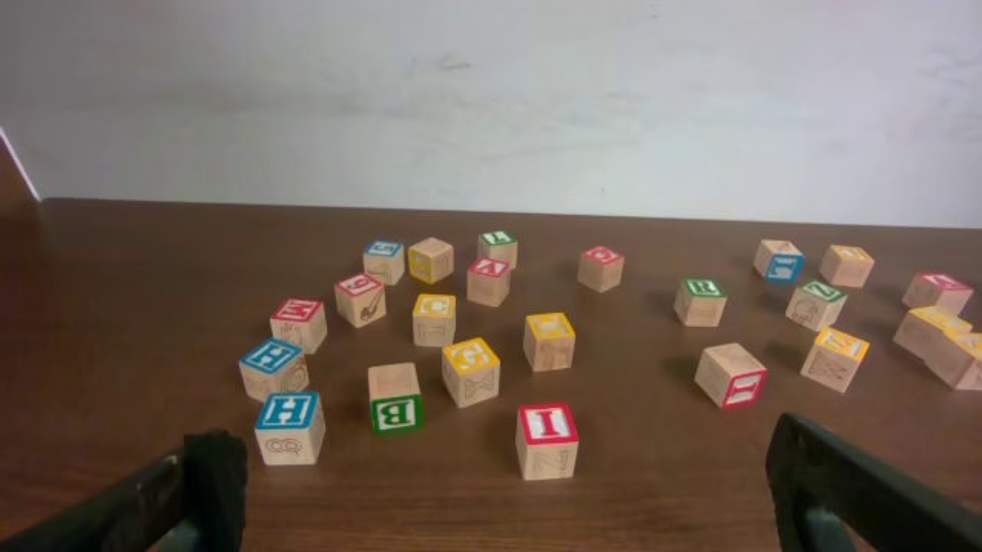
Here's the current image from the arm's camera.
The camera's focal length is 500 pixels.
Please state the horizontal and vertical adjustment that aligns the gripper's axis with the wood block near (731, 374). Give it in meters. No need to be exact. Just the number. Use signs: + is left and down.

[-0.16, 0.13]

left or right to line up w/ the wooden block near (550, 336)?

right

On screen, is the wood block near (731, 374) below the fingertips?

no

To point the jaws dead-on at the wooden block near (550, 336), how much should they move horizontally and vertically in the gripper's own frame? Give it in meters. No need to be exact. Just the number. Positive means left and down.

[-0.04, 0.12]

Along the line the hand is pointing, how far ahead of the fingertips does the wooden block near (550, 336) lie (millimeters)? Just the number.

233

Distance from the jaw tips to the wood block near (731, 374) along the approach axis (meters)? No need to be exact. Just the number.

0.20

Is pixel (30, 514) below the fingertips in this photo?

yes

